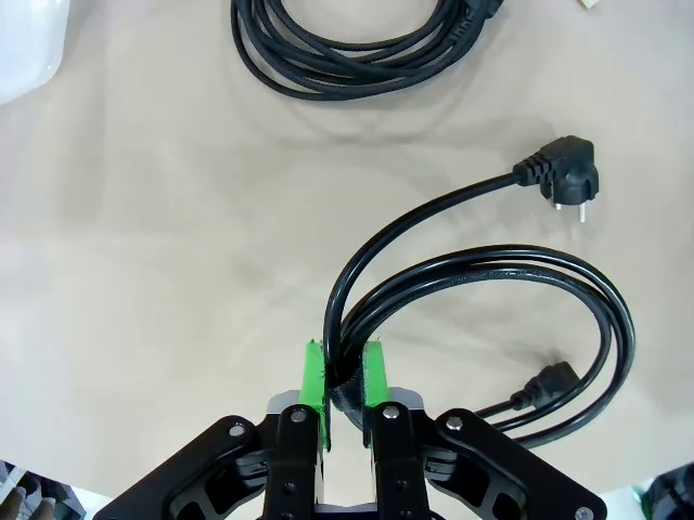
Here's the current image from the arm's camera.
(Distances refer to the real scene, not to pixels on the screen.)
distance from the point at (352, 244) to the point at (355, 52) is roughly 10.9 centimeters
The image puts the point at (601, 147) at a depth of 20.5 centimeters.
The segment joining the point at (345, 135) and the point at (495, 113) has a length of 8.7 centimeters.
